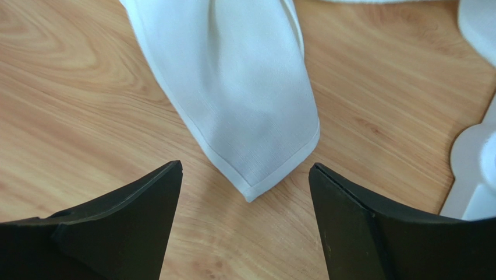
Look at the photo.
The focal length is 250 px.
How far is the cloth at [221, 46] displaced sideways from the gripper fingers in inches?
Left 0.7in.
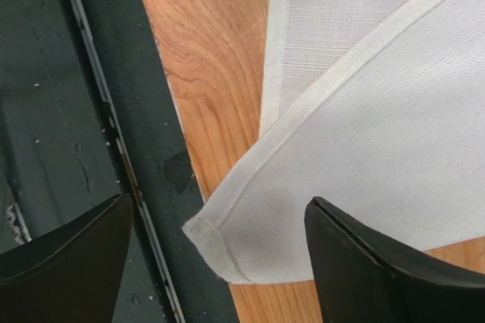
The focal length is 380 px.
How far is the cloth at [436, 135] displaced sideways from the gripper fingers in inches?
Right 3.9in.
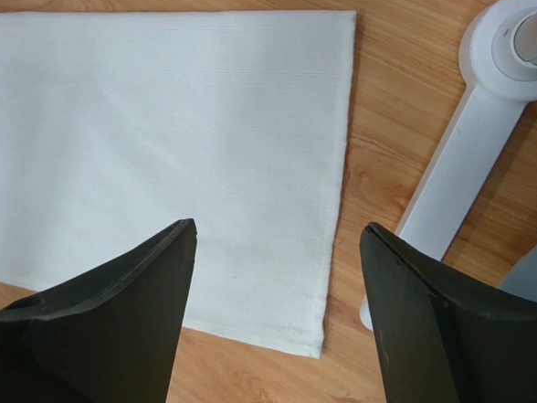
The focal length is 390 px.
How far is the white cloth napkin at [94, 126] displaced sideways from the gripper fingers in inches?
Left 5.9in.
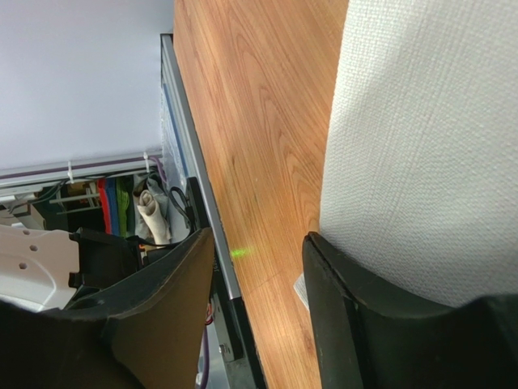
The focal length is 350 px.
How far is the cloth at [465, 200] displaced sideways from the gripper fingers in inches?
Right 1.8in.
